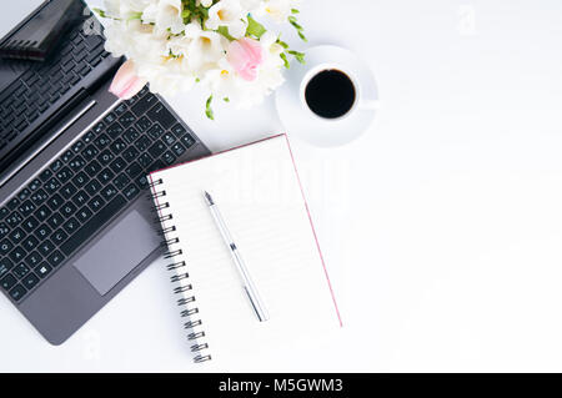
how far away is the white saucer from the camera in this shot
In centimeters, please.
~74.8 cm

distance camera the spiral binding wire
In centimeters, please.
~76.3 cm

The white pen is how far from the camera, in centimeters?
~75.9 cm

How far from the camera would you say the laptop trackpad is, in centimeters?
~76.4 cm

